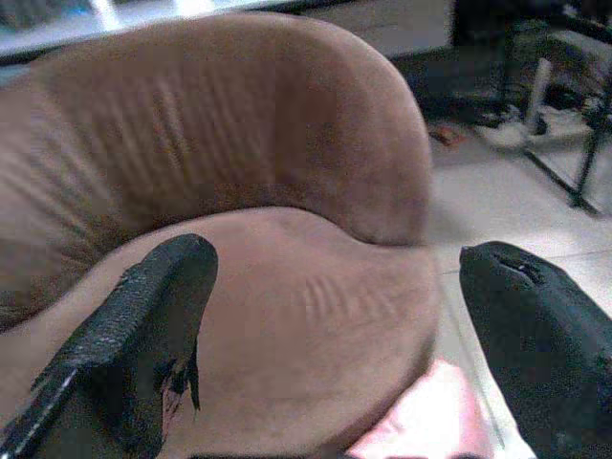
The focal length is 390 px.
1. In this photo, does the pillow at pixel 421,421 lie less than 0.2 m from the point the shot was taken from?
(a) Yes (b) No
(b)
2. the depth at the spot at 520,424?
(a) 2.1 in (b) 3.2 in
(b)
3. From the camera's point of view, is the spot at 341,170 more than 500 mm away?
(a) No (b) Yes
(b)
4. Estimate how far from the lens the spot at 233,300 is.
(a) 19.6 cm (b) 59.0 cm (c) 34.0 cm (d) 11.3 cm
(b)
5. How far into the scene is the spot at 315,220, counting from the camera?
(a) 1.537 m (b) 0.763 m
(b)
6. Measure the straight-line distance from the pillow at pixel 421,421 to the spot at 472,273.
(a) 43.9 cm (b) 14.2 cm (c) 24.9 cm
(a)
